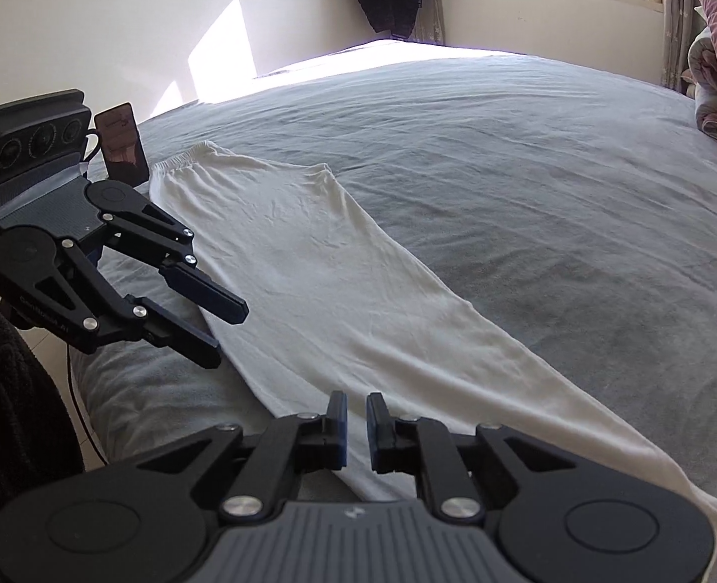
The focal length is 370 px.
camera-nearest of the grey bed seen at (524,178) and the white garment seen at (329,288): white garment
the point at (281,576) or the point at (323,136) farther away: point at (323,136)
deeper of the point at (83,355) and the point at (234,461): point at (83,355)
